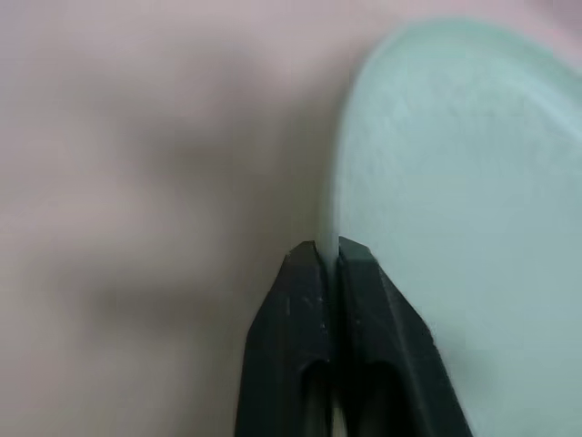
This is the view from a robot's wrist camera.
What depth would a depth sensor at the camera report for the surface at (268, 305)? The range from the camera to the surface at (268, 305) is 2.7 inches.
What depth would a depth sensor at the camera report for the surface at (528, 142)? The range from the camera to the surface at (528, 142) is 6.5 inches.
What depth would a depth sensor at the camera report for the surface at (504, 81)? The range from the camera to the surface at (504, 81) is 6.5 inches.
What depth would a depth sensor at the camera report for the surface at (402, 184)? The range from the camera to the surface at (402, 184) is 5.0 inches.
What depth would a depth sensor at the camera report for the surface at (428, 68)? The range from the camera to the surface at (428, 68) is 5.7 inches.
